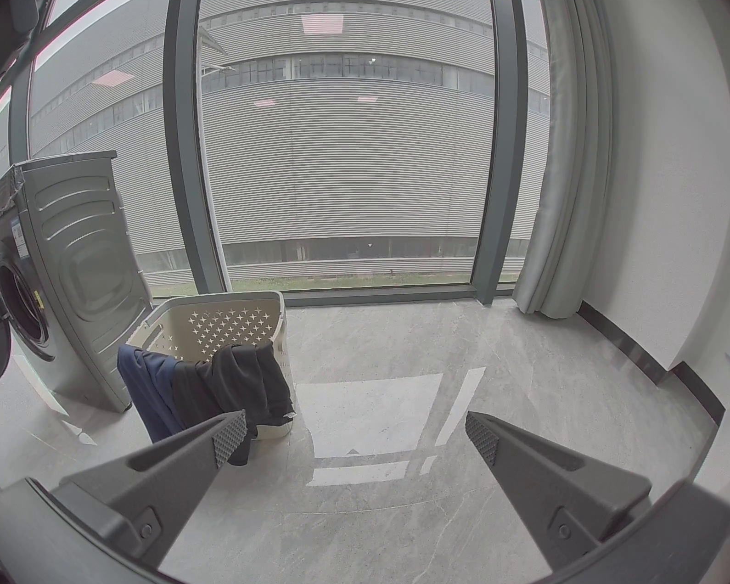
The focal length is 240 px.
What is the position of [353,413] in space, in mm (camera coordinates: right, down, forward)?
(-33, 376, 688)

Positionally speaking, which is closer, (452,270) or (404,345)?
(404,345)

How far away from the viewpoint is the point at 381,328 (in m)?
1.090

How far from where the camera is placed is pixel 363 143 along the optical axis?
982mm

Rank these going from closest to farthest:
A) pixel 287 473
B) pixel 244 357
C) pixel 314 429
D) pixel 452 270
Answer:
pixel 244 357
pixel 287 473
pixel 314 429
pixel 452 270

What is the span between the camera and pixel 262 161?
3.121 feet

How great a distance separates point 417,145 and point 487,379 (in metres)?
1.056

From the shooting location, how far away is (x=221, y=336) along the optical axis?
0.657m

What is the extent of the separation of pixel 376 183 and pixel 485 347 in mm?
896

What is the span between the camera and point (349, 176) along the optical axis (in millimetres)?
1045

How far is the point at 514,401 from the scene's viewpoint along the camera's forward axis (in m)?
0.711

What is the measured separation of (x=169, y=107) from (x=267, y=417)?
1188 millimetres

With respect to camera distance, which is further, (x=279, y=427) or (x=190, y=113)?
(x=190, y=113)

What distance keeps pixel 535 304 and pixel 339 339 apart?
1.051m

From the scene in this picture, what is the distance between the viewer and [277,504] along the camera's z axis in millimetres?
425

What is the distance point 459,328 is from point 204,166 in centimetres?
144.5

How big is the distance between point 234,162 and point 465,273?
1.379 metres

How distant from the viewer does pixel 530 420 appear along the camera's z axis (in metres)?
0.636

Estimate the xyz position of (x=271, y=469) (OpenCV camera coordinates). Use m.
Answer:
(-0.238, 0.467, 0.504)

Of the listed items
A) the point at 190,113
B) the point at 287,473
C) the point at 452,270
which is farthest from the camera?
the point at 452,270

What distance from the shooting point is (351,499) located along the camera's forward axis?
1.495 feet

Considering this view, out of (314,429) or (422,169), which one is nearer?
(314,429)

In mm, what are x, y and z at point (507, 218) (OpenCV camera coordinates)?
(708, -362, 1064)
